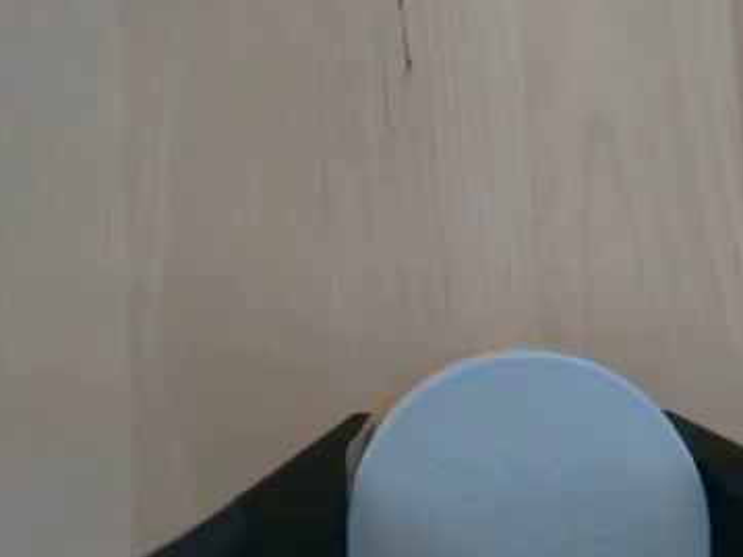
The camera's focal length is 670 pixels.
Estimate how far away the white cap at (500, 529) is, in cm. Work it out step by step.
Real size ≈ 4.3 cm
Endpoints: (348, 529), (708, 529)
Size in pixels = 708 − 348 = 360 px
Distance = focal length × real size / size in pixels = 670 × 4.3 / 360 = 8.0 cm
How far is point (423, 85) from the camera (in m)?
0.153
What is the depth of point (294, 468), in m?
0.083
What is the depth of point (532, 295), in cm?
14.9
